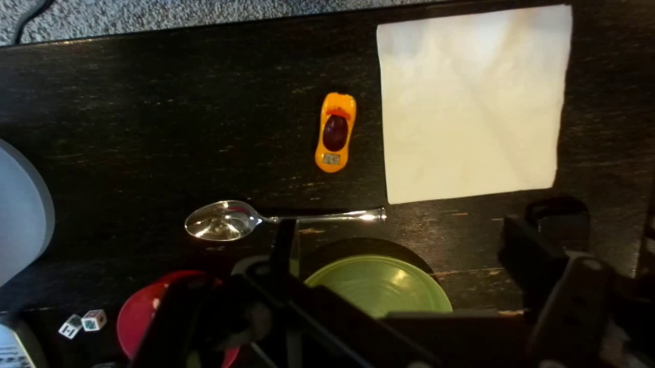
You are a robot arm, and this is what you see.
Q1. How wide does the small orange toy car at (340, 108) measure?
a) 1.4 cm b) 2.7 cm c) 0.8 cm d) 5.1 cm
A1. b

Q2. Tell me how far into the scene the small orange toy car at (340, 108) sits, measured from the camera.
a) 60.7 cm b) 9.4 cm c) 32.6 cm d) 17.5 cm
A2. c

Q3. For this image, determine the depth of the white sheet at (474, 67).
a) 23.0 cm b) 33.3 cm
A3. b

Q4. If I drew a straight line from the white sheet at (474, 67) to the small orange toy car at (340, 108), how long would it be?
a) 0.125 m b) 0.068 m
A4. a

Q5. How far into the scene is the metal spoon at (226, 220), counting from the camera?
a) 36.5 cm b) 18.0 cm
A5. a

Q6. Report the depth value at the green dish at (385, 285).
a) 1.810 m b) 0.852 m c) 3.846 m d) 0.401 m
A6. d

